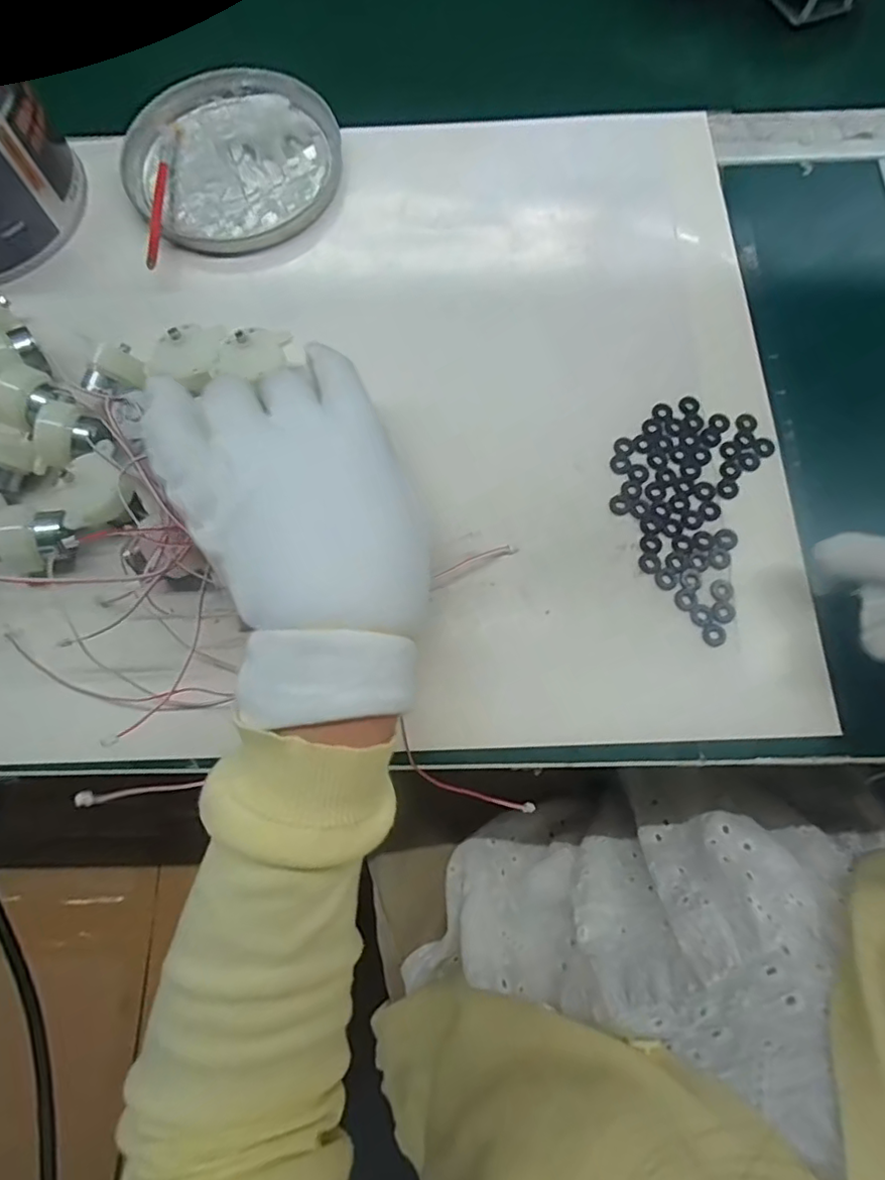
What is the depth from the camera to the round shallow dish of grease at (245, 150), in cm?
36.1
